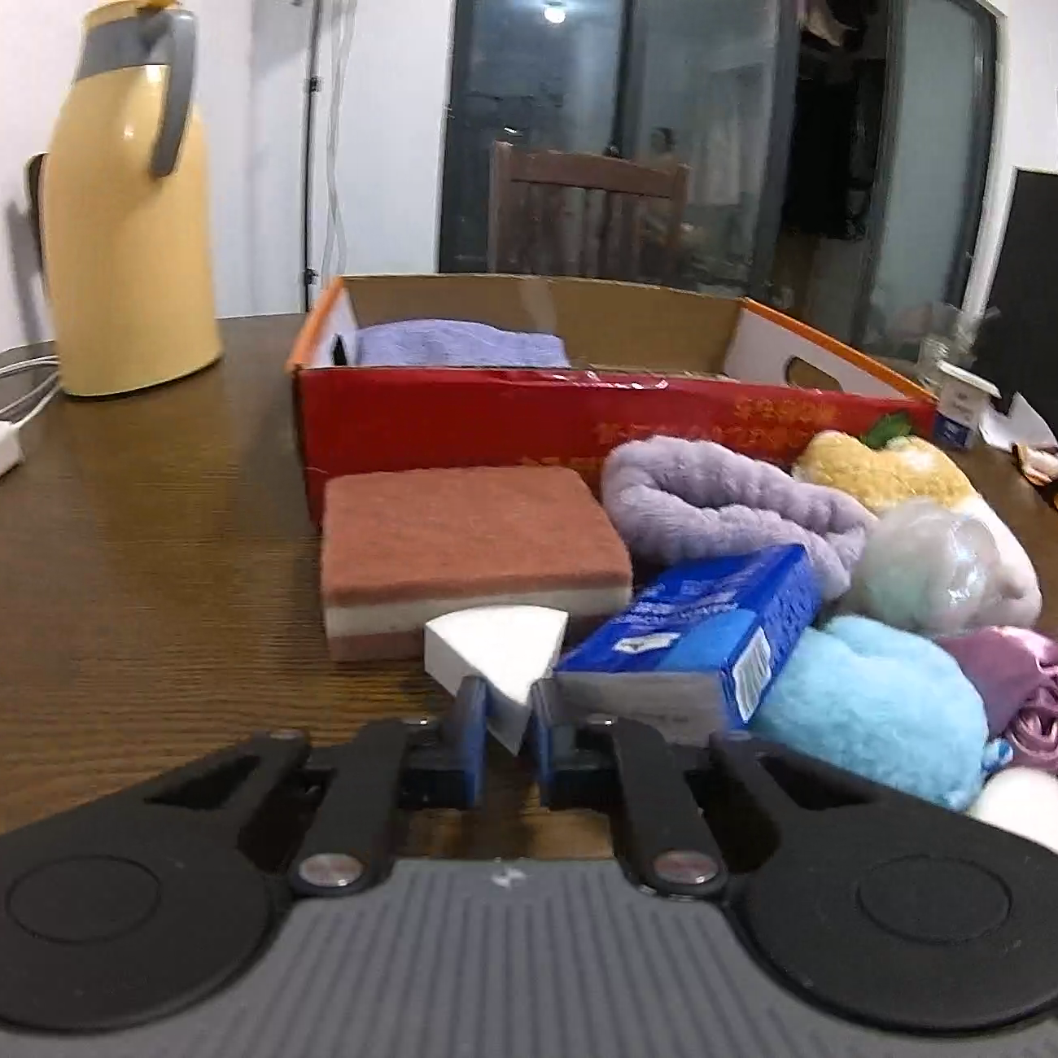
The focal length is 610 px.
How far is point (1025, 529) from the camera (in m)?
0.319
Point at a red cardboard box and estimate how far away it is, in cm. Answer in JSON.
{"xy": [646, 351], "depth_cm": 46.4}
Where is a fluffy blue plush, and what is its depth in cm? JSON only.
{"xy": [863, 696], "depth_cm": 14.0}
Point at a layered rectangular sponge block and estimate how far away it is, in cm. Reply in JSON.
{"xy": [416, 545], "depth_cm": 19.1}
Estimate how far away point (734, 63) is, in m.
1.554
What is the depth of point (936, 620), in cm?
17.3
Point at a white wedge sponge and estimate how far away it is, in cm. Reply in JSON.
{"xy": [502, 644], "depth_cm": 16.9}
